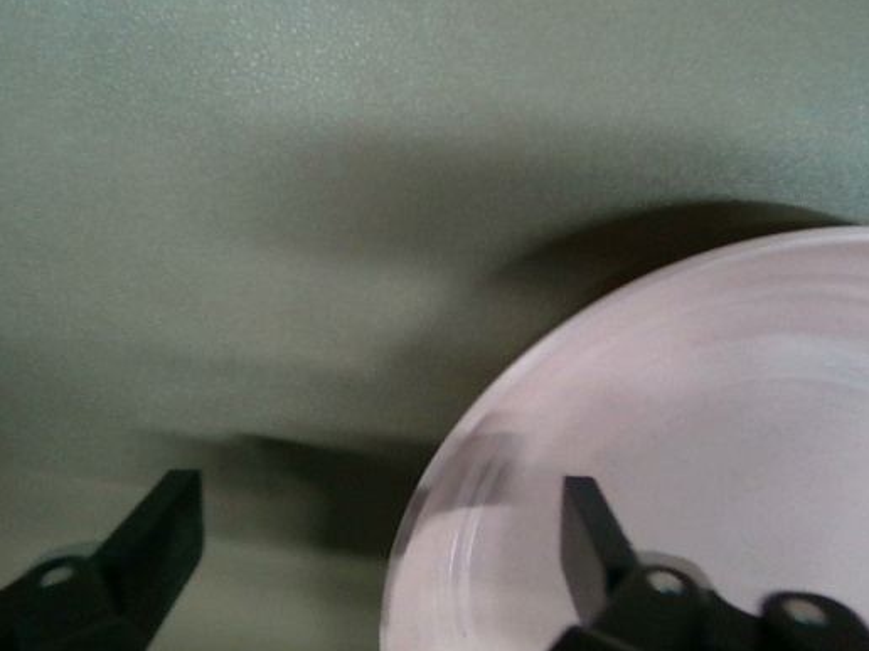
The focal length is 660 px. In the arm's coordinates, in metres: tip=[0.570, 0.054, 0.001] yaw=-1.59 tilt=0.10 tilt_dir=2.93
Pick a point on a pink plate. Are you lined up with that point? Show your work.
Pink plate: pixel (755, 446)
Going straight down, the gripper lands at: (383, 504)
Offset right in the image ≈ 0.093 m
Offset up in the image ≈ 0.017 m
Image right, in the arm's axes = (cos(yaw), sin(yaw)) = (cos(-1.59), sin(-1.59)) = (-0.019, -1.000)
Image up, in the arm's axes = (-sin(yaw), cos(yaw)) = (1.000, -0.019)
Move = offset right · image right + offset up · image up = 0.093 · (-0.019, -1.000) + 0.017 · (1.000, -0.019) = (0.015, -0.093) m
Target = tip + move = (0.570, 0.054) + (0.015, -0.093) = (0.585, -0.039) m
Length of the move = √(0.015² + (-0.093)²) = 0.094 m
Lined up (within 0.02 m)? 0.094 ≥ 0.02, so no
